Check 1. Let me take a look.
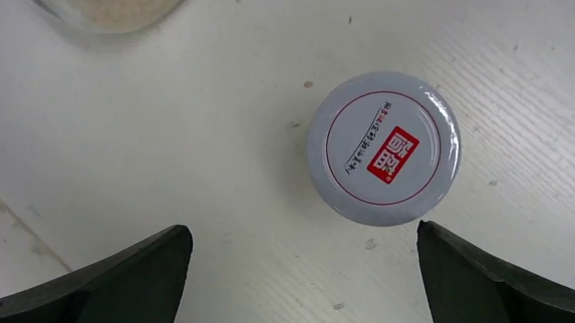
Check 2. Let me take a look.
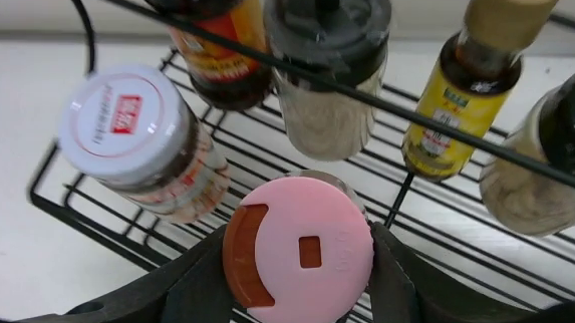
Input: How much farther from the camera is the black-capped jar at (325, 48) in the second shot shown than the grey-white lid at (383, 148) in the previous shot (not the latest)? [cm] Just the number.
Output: 2.9
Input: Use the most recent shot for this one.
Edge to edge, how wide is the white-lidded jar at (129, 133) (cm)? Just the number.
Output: 5.8
